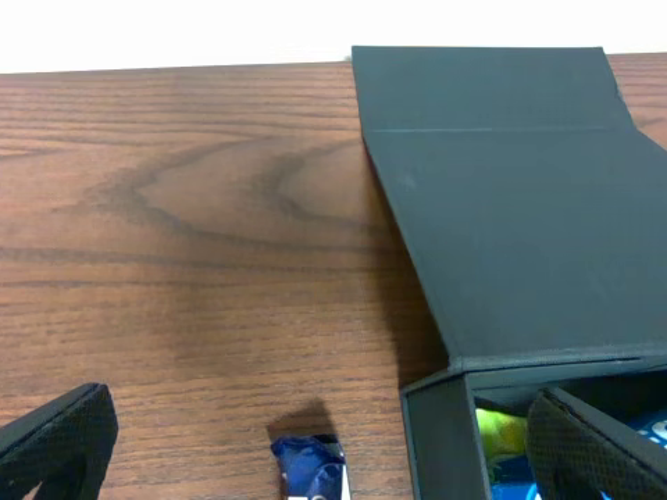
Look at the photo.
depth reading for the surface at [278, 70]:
0.320 m
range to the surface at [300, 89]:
0.316 m
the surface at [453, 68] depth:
0.340 m
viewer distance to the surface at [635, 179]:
0.284 m
